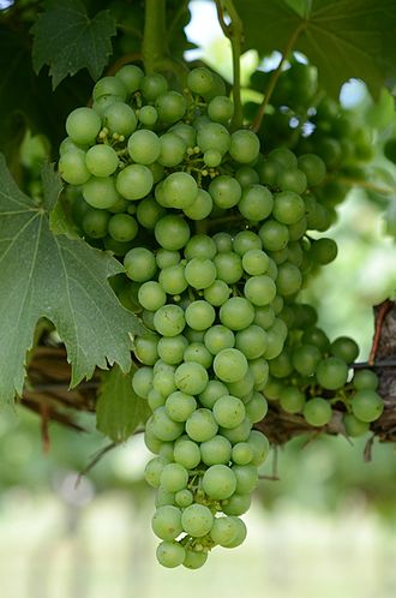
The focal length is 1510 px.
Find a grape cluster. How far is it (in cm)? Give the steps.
Pixel: (207, 288)
Endpoints: (160, 76), (243, 540)
Apparent size = √((243 - 160)² + (540 - 76)²) = 471 px
True size ≈ 17.5 cm
Depth = focal length · true size / apparent size = 1510 · 17.5 / 471 = 56.1 cm
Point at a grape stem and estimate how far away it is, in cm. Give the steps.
Pixel: (276, 77)
Endpoints: (252, 130), (301, 21)
Apparent size = √((301 - 252)² + (130 - 21)²) = 120 px
True size ≈ 5.0 cm
Depth = focal length · true size / apparent size = 1510 · 5.0 / 120 = 62.9 cm
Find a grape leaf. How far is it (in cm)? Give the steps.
Pixel: (119, 406)
Endpoints: (117, 366), (121, 441)
Apparent size = √((121 - 117)² + (441 - 366)²) = 75 px
True size ≈ 3.3 cm
Depth = focal length · true size / apparent size = 1510 · 3.3 / 75 = 66.4 cm
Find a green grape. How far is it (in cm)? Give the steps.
Pixel: (179, 190)
Endpoints: (179, 172), (180, 208)
Apparent size = √((180 - 179)² + (208 - 172)²) = 36 px
True size ≈ 1.3 cm
Depth = focal length · true size / apparent size = 1510 · 1.3 / 36 = 54.5 cm
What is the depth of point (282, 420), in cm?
67.0
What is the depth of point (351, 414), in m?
0.63
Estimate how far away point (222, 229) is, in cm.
58.7
